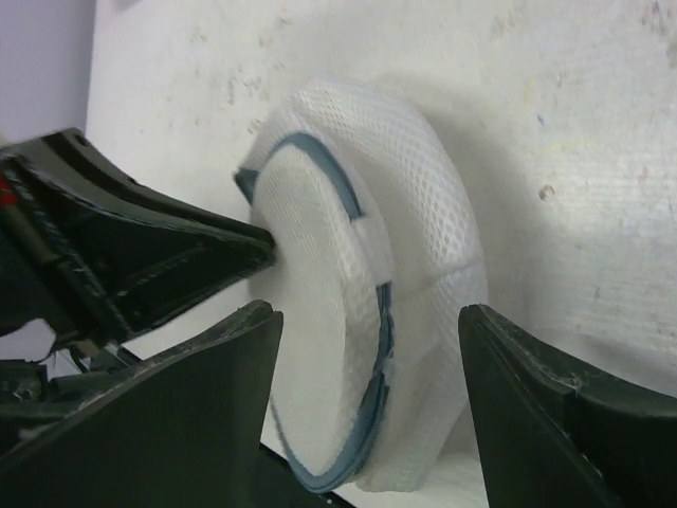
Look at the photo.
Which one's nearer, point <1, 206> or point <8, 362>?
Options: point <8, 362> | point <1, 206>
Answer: point <1, 206>
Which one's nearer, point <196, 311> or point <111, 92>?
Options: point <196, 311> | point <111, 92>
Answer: point <196, 311>
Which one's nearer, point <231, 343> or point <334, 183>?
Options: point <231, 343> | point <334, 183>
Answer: point <231, 343>
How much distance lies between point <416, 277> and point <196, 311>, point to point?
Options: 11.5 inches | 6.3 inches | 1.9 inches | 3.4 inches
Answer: 11.5 inches
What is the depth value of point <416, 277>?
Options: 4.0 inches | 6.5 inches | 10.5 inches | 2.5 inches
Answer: 6.5 inches
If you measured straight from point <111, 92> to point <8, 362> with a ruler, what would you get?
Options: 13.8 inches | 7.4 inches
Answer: 13.8 inches
